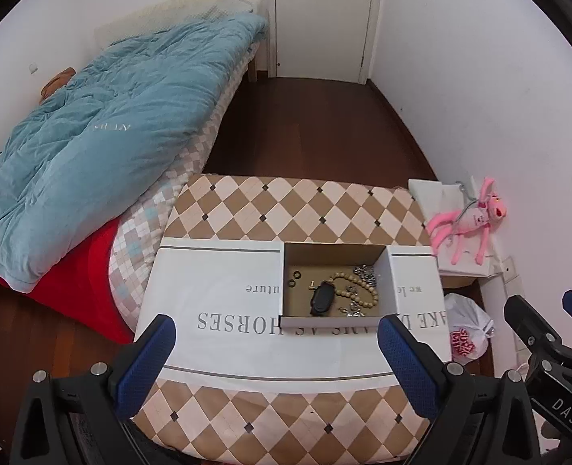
Input: Which one is closer up, the spot at pixel (x=68, y=308) or the spot at pixel (x=231, y=390)?
Output: the spot at pixel (x=231, y=390)
Input: Give the depth of the spot at pixel (x=348, y=244) relative to the camera.
Output: around 38.8 cm
Input: Which has the lower depth value, the spot at pixel (x=272, y=451) or the spot at pixel (x=231, y=191)?
Output: the spot at pixel (x=272, y=451)
